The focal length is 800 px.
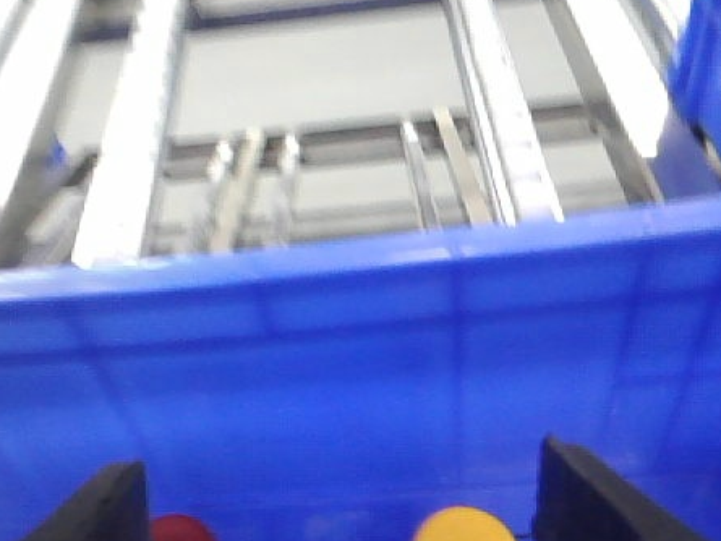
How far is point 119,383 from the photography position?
1.030 feet

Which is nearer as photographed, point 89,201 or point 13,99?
point 89,201

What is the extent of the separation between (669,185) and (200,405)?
33.1 cm

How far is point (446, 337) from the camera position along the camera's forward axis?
1.000 feet

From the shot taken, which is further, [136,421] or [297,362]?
[136,421]

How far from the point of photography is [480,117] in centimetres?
63.1

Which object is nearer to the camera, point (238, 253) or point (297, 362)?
point (238, 253)

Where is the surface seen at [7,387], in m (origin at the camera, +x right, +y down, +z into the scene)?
(-0.141, 0.047, 0.313)

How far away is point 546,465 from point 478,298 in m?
0.178

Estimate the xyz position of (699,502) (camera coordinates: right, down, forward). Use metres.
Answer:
(0.157, 0.108, 0.378)

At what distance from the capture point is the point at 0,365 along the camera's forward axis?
0.994ft

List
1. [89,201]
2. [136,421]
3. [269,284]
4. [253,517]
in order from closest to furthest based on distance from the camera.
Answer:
1. [269,284]
2. [136,421]
3. [253,517]
4. [89,201]

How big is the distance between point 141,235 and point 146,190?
0.170 ft

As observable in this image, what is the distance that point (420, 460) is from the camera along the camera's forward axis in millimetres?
366

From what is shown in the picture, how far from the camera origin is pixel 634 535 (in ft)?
0.287

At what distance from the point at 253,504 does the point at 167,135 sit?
1.276 feet

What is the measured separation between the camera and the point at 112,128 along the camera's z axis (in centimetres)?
65.1

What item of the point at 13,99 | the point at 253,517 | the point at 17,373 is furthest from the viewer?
the point at 13,99

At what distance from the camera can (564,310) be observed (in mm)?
298

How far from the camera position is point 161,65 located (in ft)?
2.374

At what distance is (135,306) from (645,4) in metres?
0.655

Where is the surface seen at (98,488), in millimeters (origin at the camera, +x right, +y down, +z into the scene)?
(-33, 28, 100)

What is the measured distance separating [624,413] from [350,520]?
0.137 m
